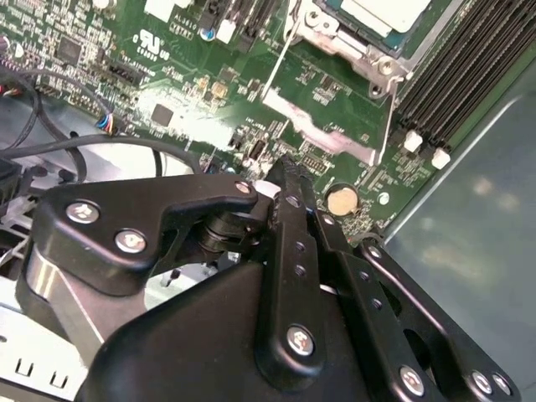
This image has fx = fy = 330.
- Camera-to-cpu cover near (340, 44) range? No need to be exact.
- 171 mm
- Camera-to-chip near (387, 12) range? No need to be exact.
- 161 mm
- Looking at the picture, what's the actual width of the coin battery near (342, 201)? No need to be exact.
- 21 mm
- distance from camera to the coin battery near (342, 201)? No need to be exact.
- 212 mm
